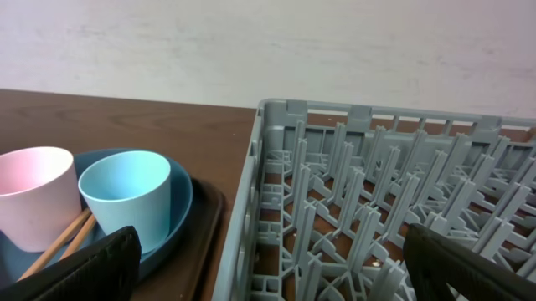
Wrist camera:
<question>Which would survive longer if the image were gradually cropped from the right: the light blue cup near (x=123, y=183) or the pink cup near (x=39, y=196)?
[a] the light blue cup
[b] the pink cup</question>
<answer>[b]</answer>
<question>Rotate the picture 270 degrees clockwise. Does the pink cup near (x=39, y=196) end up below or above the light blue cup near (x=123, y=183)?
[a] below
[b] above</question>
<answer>[a]</answer>
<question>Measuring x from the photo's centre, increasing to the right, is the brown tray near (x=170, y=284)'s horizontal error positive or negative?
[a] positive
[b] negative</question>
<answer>[b]</answer>
